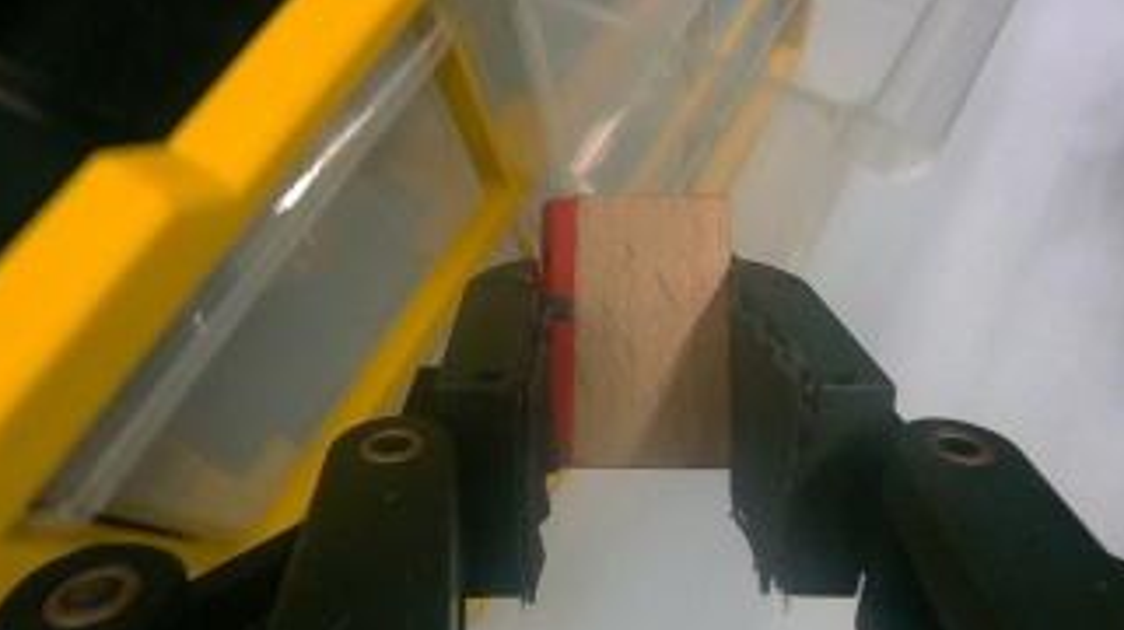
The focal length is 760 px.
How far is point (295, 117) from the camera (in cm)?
12.3
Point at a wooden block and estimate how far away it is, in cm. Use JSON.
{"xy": [639, 246], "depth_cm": 8.7}
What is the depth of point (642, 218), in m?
0.087
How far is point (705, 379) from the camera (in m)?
0.088
